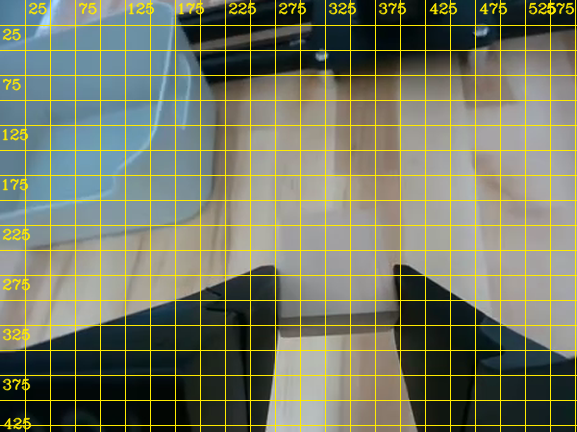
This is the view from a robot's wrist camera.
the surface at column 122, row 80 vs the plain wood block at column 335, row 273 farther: The surface at column 122, row 80
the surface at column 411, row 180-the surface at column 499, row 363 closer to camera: The surface at column 499, row 363
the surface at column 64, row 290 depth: 0.28 m
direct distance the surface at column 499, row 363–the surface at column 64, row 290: 0.29 m
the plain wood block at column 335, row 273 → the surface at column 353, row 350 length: 0.13 m
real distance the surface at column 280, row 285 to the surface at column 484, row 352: 0.05 m
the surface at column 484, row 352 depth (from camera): 0.06 m
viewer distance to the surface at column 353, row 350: 0.21 m
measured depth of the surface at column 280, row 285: 0.10 m
